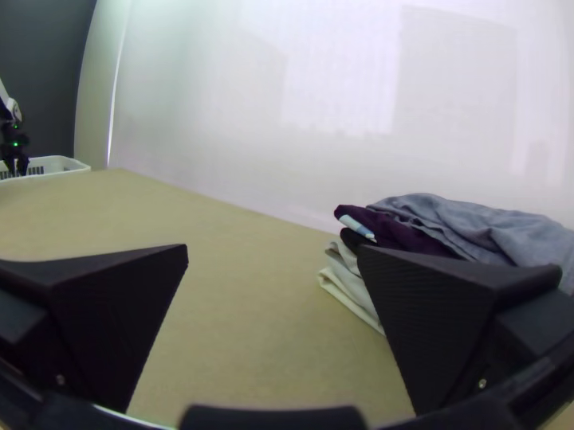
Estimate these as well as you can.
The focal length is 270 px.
Say the depth of the surface at column 308, row 320. Say it as you would aloud. thirty-one centimetres
What distance is the surface at column 136, row 11 from the camera at? Say it as you would aloud. eighty-eight centimetres
Depth estimate for the surface at column 341, row 10, please. Say it as you would aloud. fifty-seven centimetres
